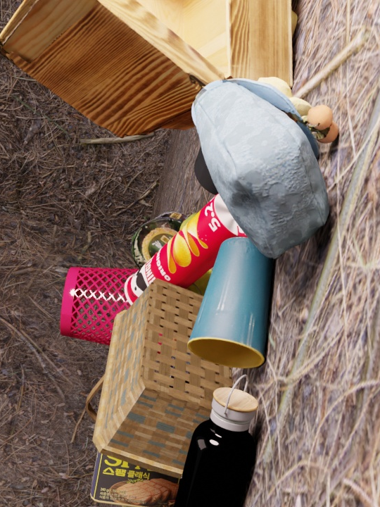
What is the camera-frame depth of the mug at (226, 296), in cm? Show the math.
Edge pixels: (247, 238), (208, 361)
Real span parallel to the image plane ≈ 13.4 cm
Apparent span = √((247 − 208)² + (361 − 238)²) = 129 px
Focal length ≈ 650 px
Distance = focal length × real span ÷ apparent span = 650 × 13.4 ÷ 129 = 67.5 cm
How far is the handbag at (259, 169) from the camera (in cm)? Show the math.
Edge pixels: (214, 81), (305, 241)
Real span parallel to the image plane ≈ 16.5 cm
Apparent span = √((305 − 214)² + (241 − 81)²) = 184 px
Distance = focal length × real span ÷ apparent span = 650 × 16.5 ÷ 184 = 58.3 cm
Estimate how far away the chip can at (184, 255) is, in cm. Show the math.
Edge pixels: (224, 203), (127, 302)
Real span parallel to the image plane ≈ 18.9 cm
Apparent span = √((224 − 127)² + (302 − 203)²) = 139 px
Distance = focal length × real span ÷ apparent span = 650 × 18.9 ÷ 139 = 88.4 cm
